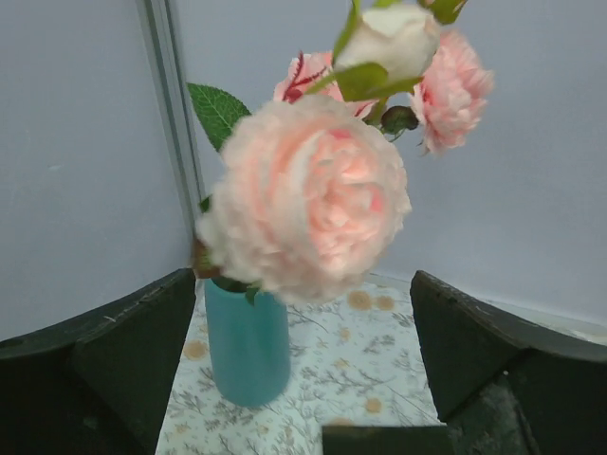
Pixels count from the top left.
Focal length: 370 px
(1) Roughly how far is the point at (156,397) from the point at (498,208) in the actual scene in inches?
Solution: 19.4 in
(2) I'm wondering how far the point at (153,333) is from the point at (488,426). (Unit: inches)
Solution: 3.7 in
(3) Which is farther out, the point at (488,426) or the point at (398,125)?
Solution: The point at (398,125)
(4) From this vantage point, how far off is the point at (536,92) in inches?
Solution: 15.2 in
